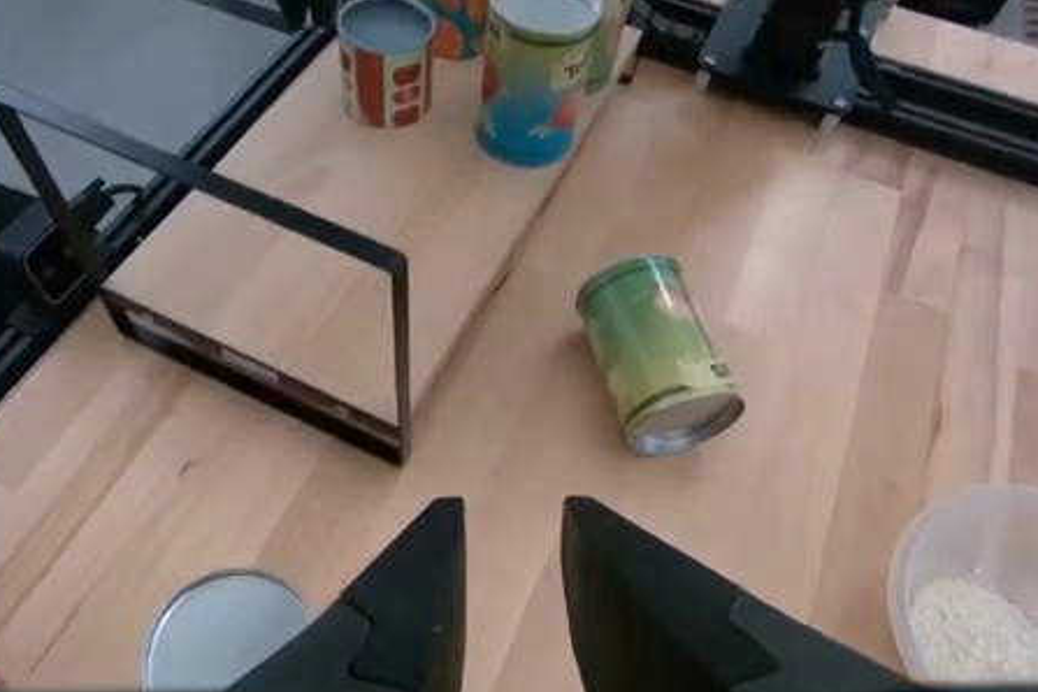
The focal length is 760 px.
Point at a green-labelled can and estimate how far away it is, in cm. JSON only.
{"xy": [669, 379], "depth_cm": 40.0}
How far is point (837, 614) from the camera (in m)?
0.405
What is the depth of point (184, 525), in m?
0.410
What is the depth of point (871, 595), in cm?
41.2
